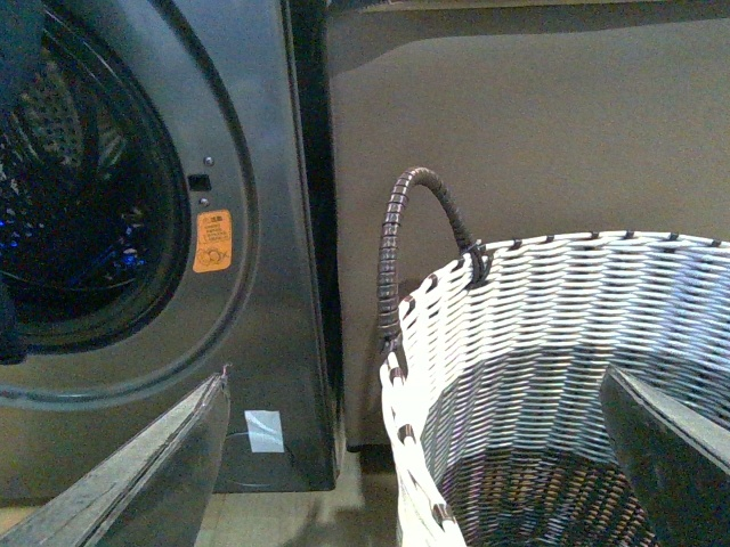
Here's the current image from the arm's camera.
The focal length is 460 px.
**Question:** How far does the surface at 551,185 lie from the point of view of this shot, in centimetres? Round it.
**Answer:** About 40 cm from the camera.

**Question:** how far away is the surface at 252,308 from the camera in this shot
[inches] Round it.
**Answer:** Somewhere near 18 in.

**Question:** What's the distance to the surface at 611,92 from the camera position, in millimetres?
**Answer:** Depth: 362 mm.

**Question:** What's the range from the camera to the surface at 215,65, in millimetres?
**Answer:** The surface at 215,65 sits about 340 mm away.

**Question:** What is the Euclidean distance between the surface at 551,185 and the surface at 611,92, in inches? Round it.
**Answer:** It's about 3 in.

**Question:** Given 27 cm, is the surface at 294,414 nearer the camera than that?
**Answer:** No

